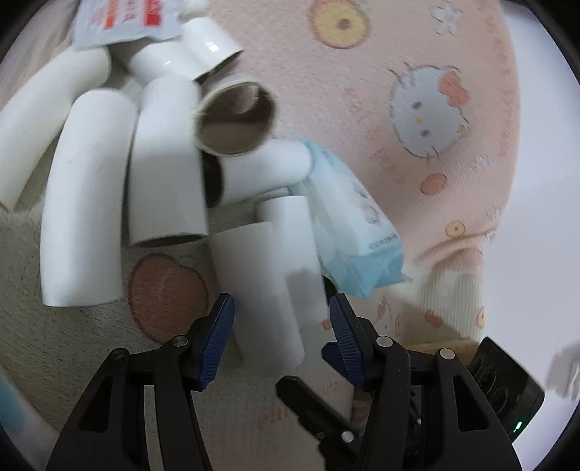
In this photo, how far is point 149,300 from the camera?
113 mm

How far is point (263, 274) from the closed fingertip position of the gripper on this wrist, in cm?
2.1

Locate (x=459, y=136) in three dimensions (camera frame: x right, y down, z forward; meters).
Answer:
(0.294, -0.179, 0.261)

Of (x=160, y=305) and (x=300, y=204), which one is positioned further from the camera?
(x=300, y=204)

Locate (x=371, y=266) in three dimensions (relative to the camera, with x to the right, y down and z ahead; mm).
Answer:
(70, 20, 173)

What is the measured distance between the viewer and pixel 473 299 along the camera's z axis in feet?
1.325

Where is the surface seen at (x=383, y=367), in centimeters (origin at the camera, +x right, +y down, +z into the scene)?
(3.9, 5.1, 7.4)

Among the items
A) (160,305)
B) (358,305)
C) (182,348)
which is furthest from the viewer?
(358,305)

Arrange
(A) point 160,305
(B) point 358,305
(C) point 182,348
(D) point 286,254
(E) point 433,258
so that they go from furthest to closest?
1. (E) point 433,258
2. (B) point 358,305
3. (D) point 286,254
4. (A) point 160,305
5. (C) point 182,348

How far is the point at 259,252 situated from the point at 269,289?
23 mm

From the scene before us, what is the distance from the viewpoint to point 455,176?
1.120ft

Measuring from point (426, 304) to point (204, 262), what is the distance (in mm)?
564

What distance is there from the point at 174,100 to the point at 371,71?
0.217m

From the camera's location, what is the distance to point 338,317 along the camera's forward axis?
4.47 inches

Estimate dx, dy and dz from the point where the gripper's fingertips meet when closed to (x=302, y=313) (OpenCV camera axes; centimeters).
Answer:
(1.2, 2.0, 3.4)

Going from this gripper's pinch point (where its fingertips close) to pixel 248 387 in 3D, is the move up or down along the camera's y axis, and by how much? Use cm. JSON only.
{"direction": "down", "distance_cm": 8.3}

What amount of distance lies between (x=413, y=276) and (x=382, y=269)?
0.440 metres

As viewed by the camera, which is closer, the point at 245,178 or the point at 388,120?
the point at 245,178

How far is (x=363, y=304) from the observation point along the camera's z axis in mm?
325

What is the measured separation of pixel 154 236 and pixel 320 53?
0.225 metres

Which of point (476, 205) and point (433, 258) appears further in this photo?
point (433, 258)

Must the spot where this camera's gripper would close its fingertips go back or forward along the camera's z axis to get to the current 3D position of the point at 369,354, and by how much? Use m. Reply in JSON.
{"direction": "back", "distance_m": 0.049}

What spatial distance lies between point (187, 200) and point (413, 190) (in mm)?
406

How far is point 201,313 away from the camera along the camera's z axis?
138mm

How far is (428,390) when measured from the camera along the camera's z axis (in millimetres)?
62

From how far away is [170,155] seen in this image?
96 mm

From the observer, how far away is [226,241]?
13.0 centimetres
